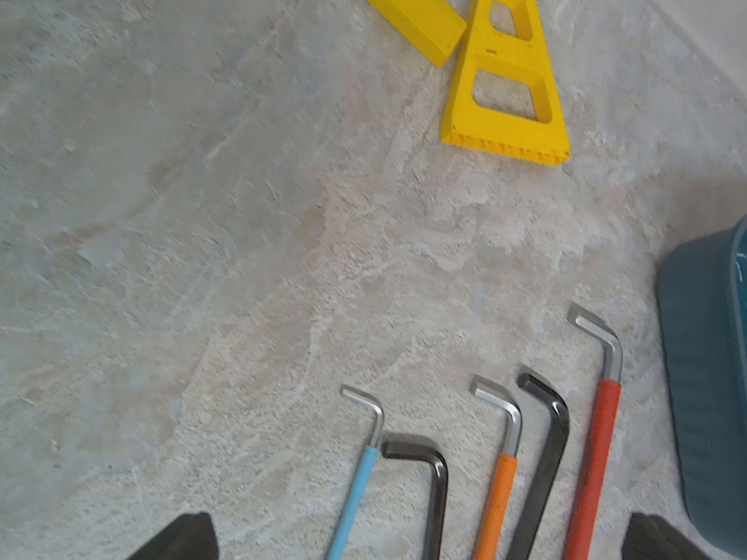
**gripper pushed 200 mm where it points... still short of the yellow block located at 406,0? (Y/N)**
Y.

**Gripper-to-yellow block located at 406,0 alignment offset, please. Measure in millimetres.**
9 to the left, 107 up

